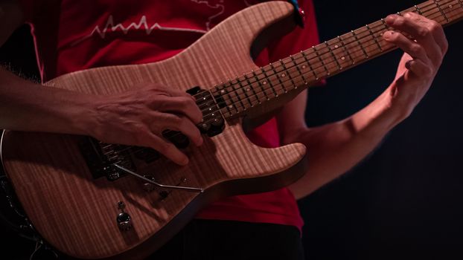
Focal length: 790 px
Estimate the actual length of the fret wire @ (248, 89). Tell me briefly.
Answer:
Probably 5cm.
